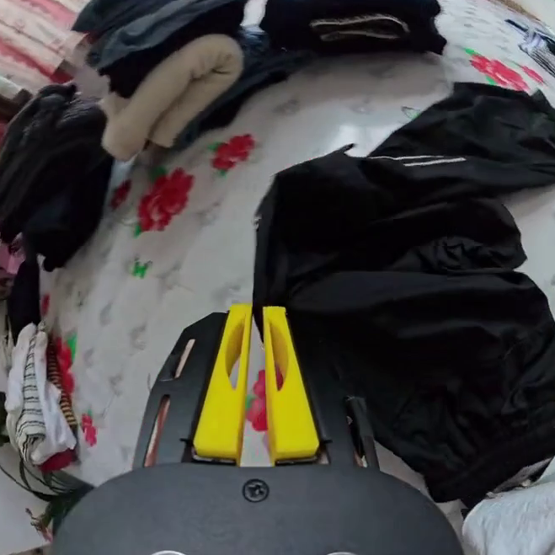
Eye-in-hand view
**Question:** How much further from the lens than pixel (279, 485) is pixel (377, 137)? Measure in inches. Digits only.
**Answer:** 10.1

**Question:** Which is further off, pixel (136, 338) or pixel (385, 113)?
**Answer:** pixel (136, 338)

**Question:** Quick one: pixel (350, 502) nearer the lens than pixel (116, 349)? (yes/no)
**Answer:** Yes.

**Question:** So how far is pixel (279, 485) from pixel (136, 338)? Measure in inches. Digits only.
**Answer:** 15.6

**Question:** What's the camera depth reading for pixel (224, 285)? Measure in inches. Digits only.
**Answer:** 12.5

